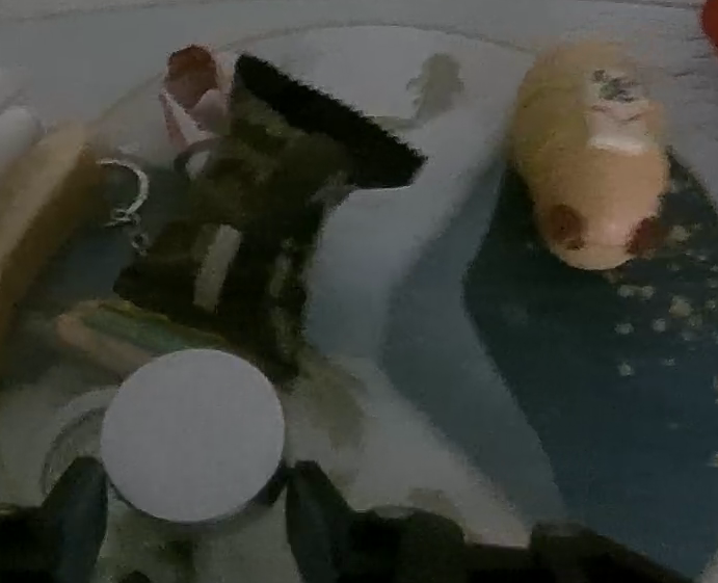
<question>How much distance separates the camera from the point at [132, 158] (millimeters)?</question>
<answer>258 millimeters</answer>
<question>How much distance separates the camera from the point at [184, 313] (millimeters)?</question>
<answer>205 millimeters</answer>
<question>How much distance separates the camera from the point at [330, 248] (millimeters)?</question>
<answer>240 millimeters</answer>
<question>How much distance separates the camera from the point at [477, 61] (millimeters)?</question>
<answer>290 millimeters</answer>
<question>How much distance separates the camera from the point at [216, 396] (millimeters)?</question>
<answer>140 millimeters</answer>
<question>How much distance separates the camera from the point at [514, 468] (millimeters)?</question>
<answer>204 millimeters</answer>
